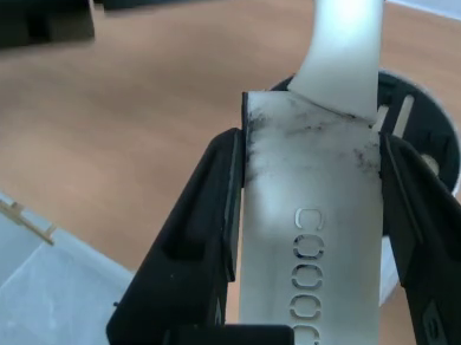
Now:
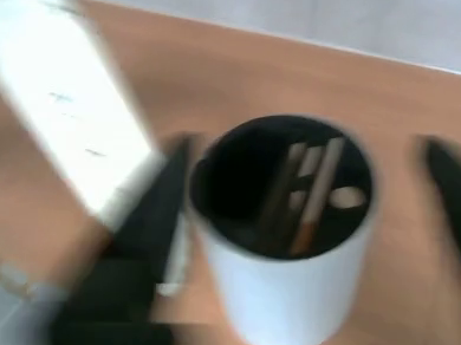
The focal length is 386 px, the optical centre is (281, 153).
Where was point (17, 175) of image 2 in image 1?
[42, 118]
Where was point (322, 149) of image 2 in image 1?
[394, 107]
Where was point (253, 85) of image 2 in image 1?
[291, 37]
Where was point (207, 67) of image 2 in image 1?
[242, 15]
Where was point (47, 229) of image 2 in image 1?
[73, 177]
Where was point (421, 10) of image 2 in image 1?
out of view
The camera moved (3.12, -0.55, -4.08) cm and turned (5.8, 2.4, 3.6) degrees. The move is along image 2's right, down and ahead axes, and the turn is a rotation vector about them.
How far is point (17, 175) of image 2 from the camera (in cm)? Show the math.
Match in image 1: (42, 118)
Lens distortion: small
Without the rotation = (42, 118) rotated by (-5.8, -2.4, -3.6) degrees = (19, 173)
Parallax in x = 19 - 17 = 2 px, too small to triangulate
Depth by eye ≈ 60.5 cm
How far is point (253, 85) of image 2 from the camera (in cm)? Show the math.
Match in image 1: (291, 37)
Lens distortion: small
Without the rotation = (291, 37) rotated by (-5.8, -2.4, -3.6) degrees = (269, 79)
Parallax in x = 269 - 253 = 16 px
Pixels from centre = 269 - 281 = -12 px
Depth = (focal length · move right - pixels from centre · move ahead) / parallax = (386 · 3.12 - (-12) · (-4.08)) / 16 = (1204.32 - 48.96) / 16 = 1155.36 / 16 = 72.2 cm
